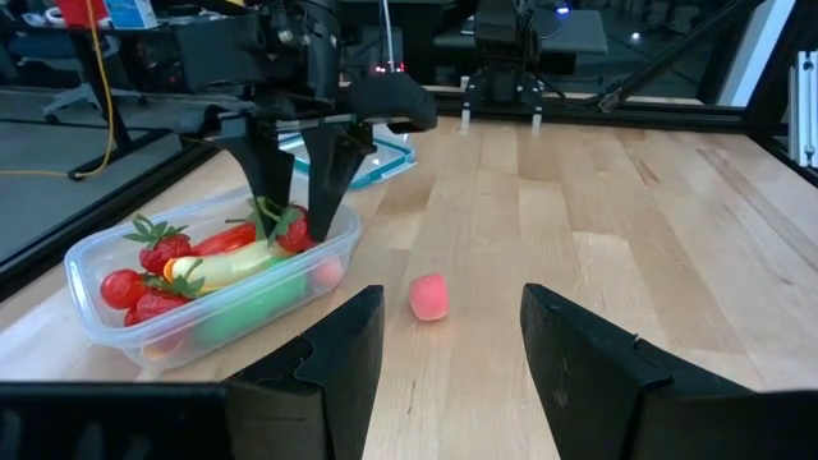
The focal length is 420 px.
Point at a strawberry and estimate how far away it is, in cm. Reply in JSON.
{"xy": [162, 237], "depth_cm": 28.8}
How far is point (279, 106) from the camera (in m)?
0.269
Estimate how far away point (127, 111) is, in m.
3.167
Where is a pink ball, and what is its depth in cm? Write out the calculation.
Position in the image: (427, 288)
Edge pixels: (423, 276), (434, 319)
Size in the image = √((434 − 423)² + (319 − 276)²) = 44 px
Physical size ≈ 3.0 cm
Depth = focal length × physical size ÷ size in the image = 420 × 3.0 ÷ 44 = 28.6 cm
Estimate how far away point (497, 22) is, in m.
0.552
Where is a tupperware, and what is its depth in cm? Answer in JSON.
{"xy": [183, 334], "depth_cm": 23.3}
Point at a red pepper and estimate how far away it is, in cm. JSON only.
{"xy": [237, 237], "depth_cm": 31.7}
